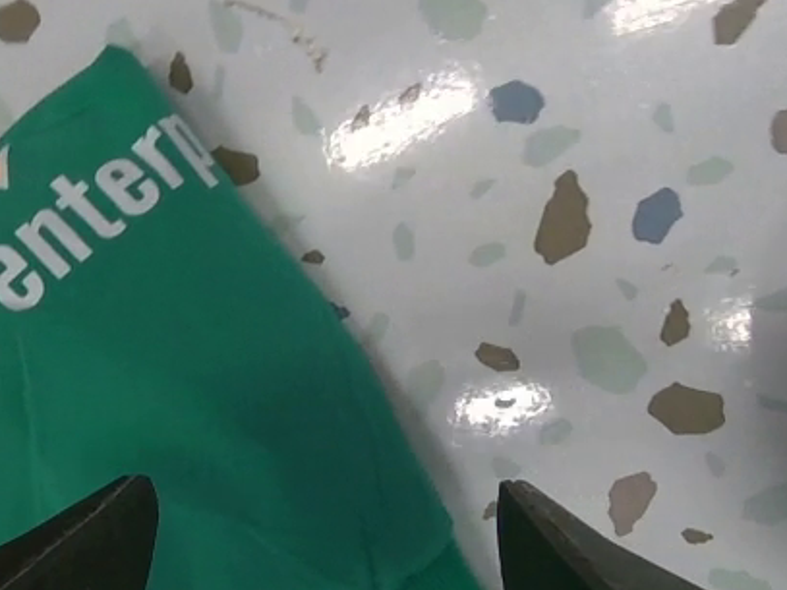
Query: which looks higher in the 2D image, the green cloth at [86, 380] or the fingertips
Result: the green cloth at [86, 380]
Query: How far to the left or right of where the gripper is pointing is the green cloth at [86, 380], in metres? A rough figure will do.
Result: left: 0.07 m
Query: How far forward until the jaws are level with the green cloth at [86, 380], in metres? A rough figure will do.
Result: about 0.06 m
